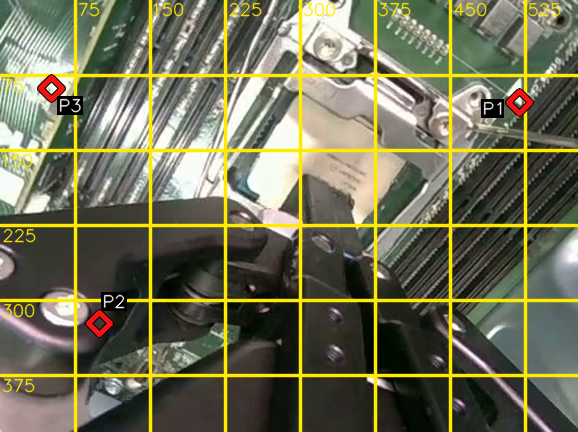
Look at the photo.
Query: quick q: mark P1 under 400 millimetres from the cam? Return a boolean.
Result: true
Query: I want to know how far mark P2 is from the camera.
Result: 72 millimetres
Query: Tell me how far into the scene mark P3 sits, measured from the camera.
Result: 179 millimetres
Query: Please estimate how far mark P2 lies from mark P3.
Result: 133 millimetres
